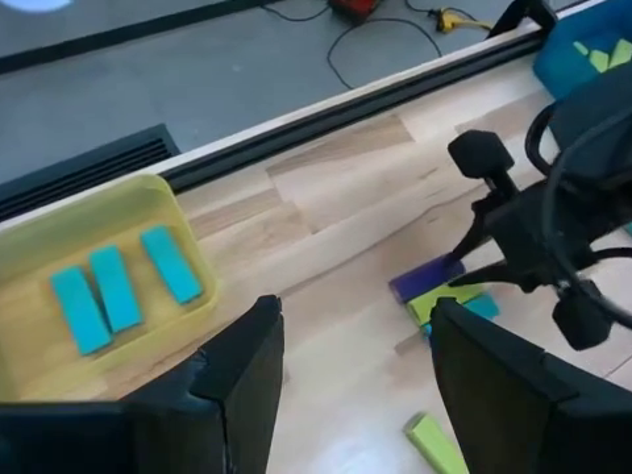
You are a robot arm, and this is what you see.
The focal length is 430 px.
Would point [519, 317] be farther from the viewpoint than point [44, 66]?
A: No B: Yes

A

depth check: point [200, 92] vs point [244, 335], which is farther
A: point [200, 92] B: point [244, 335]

A

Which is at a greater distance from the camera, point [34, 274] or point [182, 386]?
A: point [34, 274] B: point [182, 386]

A

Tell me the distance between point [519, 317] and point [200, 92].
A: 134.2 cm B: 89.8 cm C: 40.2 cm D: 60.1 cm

A

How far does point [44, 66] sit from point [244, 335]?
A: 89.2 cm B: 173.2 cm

B

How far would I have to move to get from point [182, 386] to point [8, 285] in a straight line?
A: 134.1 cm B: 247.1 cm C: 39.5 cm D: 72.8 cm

C

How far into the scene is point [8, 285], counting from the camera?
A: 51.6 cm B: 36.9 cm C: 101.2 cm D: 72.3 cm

B

